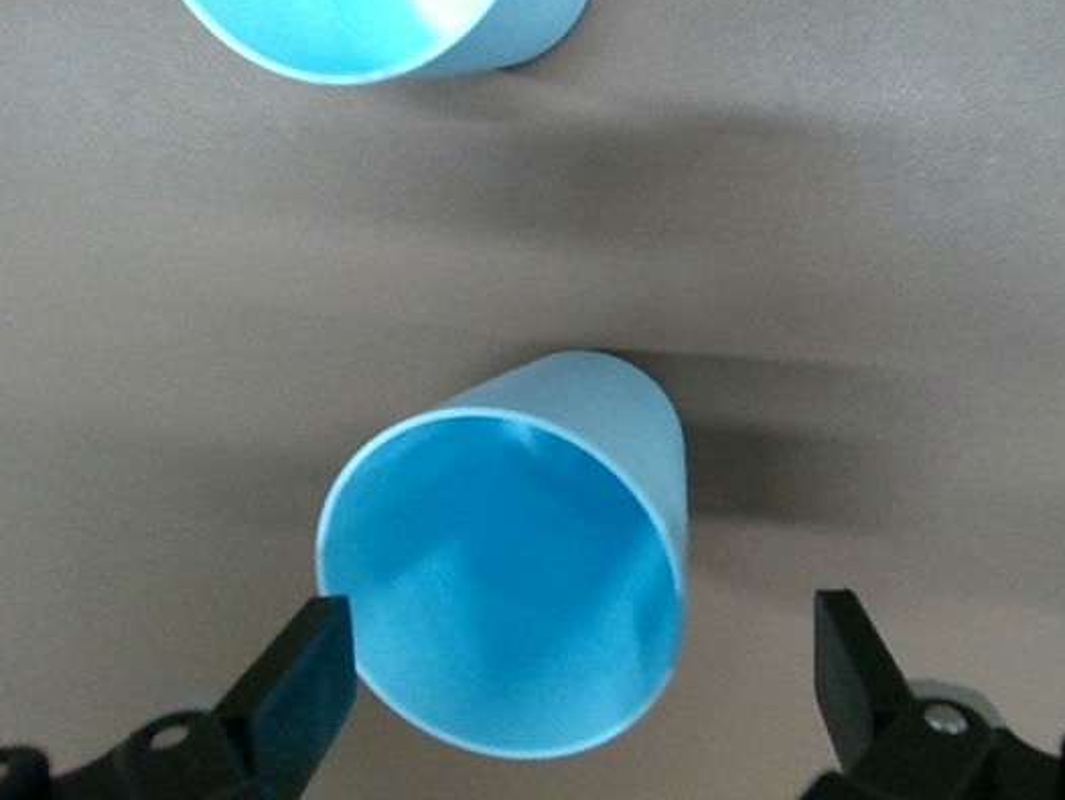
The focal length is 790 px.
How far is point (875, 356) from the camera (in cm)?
21.5
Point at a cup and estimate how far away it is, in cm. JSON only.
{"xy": [504, 530], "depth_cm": 21.5}
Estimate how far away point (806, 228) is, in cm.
21.1
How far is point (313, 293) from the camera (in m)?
0.240
